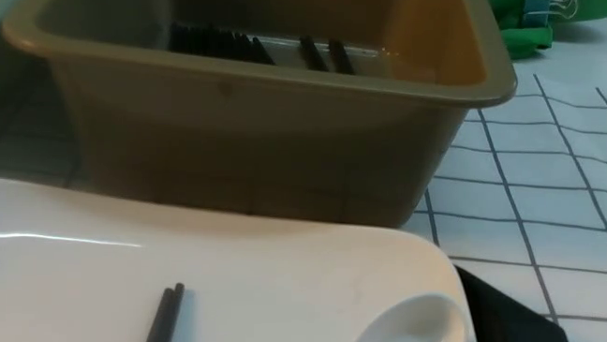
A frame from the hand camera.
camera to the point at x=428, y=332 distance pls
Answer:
Somewhere near 355 millimeters.
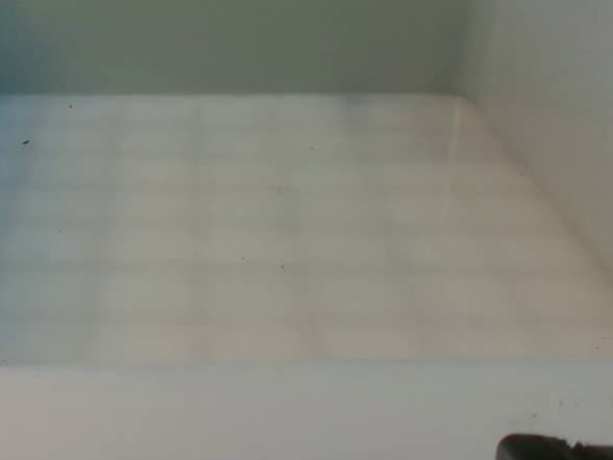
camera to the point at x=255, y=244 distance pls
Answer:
Somewhere near 417 millimeters.
